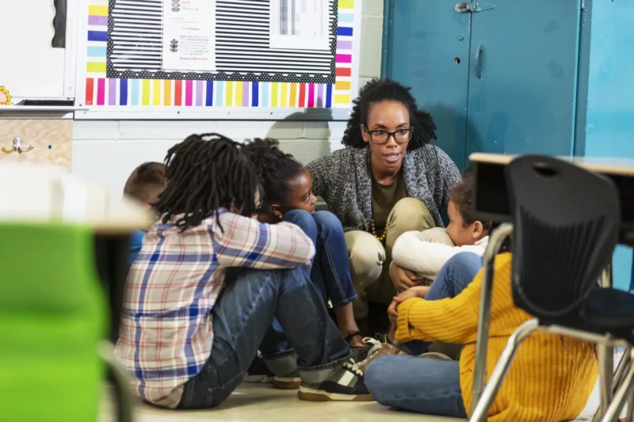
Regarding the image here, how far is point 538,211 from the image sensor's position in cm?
353

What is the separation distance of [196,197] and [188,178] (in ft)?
0.28

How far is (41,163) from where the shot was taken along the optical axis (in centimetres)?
606

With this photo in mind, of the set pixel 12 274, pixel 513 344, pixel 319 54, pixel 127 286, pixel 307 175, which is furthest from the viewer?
pixel 319 54

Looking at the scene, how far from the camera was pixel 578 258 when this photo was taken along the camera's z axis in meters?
3.46

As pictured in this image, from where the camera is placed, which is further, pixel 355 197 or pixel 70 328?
pixel 355 197

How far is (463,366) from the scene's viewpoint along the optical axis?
444 cm

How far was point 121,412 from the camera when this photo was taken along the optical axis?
231cm

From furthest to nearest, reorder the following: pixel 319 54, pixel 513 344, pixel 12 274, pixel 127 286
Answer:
pixel 319 54
pixel 127 286
pixel 513 344
pixel 12 274

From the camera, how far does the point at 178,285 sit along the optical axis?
14.9 feet

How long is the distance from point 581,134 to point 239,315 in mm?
1759

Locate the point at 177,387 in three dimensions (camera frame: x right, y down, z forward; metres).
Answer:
(-0.38, 0.48, 4.58)

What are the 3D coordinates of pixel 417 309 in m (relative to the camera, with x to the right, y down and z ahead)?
(0.27, 0.26, 4.50)

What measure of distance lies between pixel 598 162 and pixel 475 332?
0.60 m

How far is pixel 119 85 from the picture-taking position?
6.53 meters

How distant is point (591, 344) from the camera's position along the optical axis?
4198mm

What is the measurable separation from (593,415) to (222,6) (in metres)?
2.91

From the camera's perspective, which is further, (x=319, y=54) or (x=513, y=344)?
(x=319, y=54)

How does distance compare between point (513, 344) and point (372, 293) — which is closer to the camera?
point (513, 344)

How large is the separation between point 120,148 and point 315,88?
1081mm

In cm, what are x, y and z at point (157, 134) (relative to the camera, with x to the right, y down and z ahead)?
(-64, -31, 670)

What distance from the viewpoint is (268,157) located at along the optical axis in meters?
5.85

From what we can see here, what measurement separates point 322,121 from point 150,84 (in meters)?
0.98
